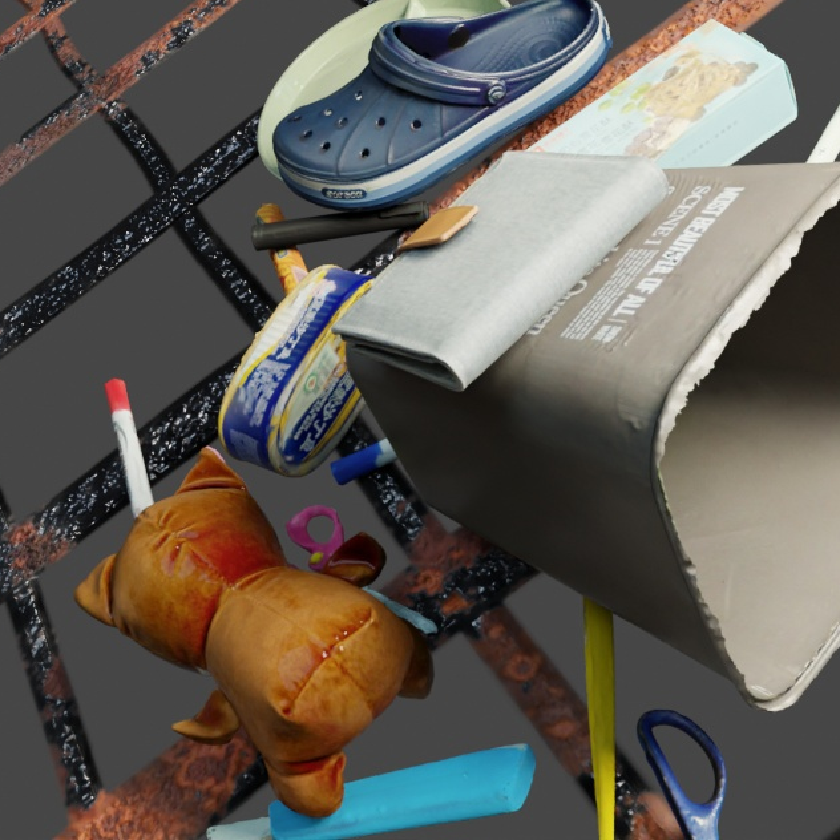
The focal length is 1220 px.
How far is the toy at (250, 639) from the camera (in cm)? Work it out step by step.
Endpoints: (133, 519), (381, 714)
Physical size ≈ 17.0 cm
Size in pixels = √((381 − 133)² + (714 − 519)²) = 315 px
Depth = focal length × physical size / size in pixels = 1220 × 17.0 / 315 = 65.8 cm
